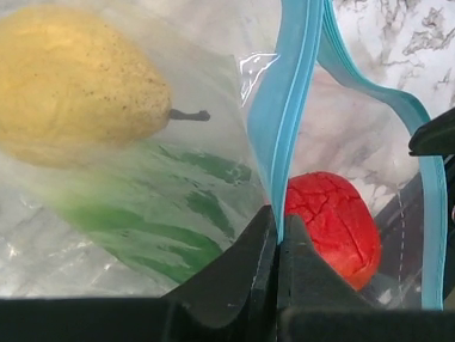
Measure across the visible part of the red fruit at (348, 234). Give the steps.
Real span ≈ 6.0 cm
Endpoints: (300, 176), (377, 269)
Apparent span = √((377 − 300)² + (269 − 176)²) = 121 px
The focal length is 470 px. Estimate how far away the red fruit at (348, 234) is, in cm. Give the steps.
Depth = focal length × real span ÷ apparent span = 470 × 6.0 ÷ 121 = 23.3 cm
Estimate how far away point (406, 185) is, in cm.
48.0
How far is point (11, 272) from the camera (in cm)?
28.8
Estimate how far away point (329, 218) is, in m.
0.223
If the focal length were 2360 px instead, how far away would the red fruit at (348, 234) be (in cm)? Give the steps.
Depth = focal length × real span ÷ apparent span = 2360 × 6.0 ÷ 121 = 117.0 cm
